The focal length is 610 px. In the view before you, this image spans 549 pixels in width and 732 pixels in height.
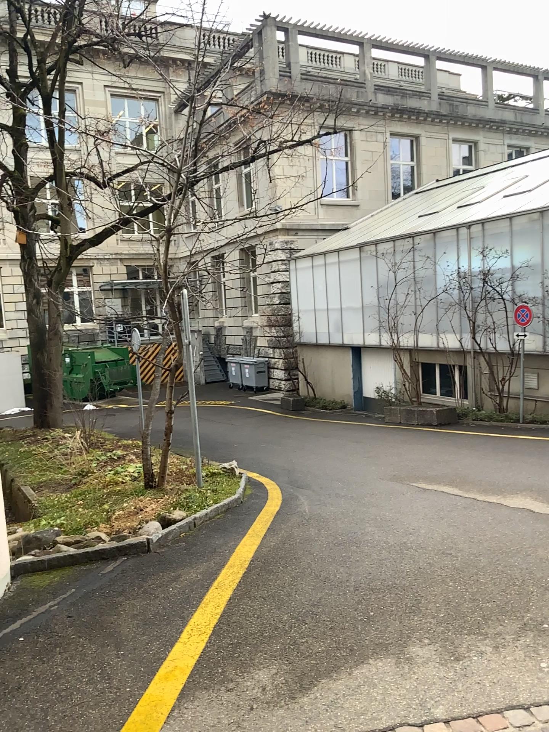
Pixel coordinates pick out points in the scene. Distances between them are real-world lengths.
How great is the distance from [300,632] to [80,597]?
1.40 meters

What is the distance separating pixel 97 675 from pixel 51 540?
1937 mm

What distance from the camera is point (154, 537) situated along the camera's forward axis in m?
4.69

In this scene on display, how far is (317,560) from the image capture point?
13.8ft

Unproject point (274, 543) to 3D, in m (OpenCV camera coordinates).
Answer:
(0.01, 1.42, 4.65)

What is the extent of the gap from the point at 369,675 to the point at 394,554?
160cm

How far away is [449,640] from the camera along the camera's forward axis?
2.96 metres

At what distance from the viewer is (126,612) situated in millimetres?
3422

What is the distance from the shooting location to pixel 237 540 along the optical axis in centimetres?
462

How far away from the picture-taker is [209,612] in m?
3.35

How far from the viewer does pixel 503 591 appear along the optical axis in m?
3.53

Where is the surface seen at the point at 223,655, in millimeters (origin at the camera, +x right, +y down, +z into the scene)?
(-240, 1418, 2906)

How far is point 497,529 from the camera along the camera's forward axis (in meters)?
4.70

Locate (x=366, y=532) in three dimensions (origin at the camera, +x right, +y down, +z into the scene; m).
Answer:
(0.73, 1.37, 4.78)

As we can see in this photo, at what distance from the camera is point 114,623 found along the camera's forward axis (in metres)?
3.28
